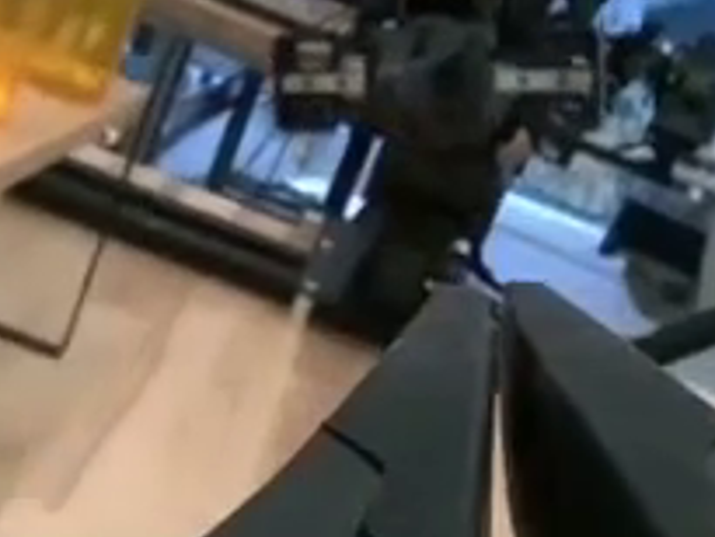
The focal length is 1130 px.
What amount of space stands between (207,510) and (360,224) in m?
0.332

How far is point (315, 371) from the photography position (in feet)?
2.307

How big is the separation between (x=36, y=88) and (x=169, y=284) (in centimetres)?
28.3

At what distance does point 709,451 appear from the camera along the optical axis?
0.234ft

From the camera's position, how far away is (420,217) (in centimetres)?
77.6

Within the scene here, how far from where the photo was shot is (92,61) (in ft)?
1.567

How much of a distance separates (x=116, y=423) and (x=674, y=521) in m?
0.509

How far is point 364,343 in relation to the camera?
771 mm

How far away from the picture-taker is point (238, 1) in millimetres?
2176

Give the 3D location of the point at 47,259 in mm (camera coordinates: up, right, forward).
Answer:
(7, -190, 700)

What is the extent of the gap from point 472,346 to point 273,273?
703mm

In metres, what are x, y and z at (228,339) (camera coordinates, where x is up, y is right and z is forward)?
(-0.041, -0.077, 0.691)

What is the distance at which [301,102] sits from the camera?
0.640m

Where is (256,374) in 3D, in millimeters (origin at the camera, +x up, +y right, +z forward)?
(-59, -58, 665)

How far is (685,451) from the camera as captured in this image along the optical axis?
0.072 metres

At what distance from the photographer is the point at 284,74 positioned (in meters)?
0.641

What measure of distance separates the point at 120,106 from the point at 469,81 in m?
0.185
